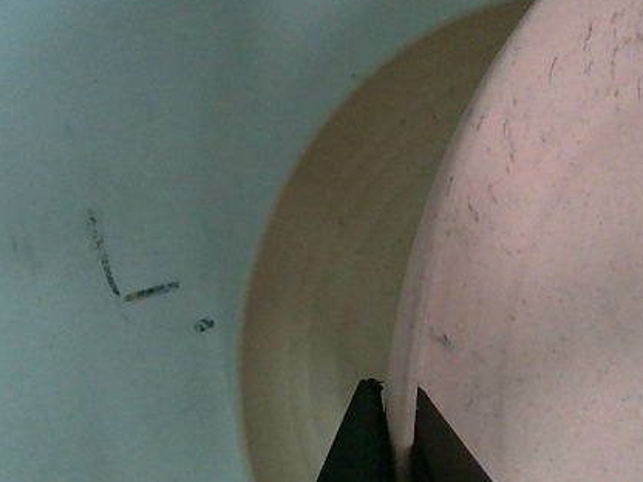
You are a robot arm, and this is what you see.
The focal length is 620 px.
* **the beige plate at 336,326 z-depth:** 172 millimeters
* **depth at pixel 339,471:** 76 millimeters
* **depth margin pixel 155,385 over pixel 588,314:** 42 millimeters
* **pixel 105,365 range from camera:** 173 millimeters
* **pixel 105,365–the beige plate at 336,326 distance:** 66 millimeters
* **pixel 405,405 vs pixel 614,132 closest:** pixel 405,405
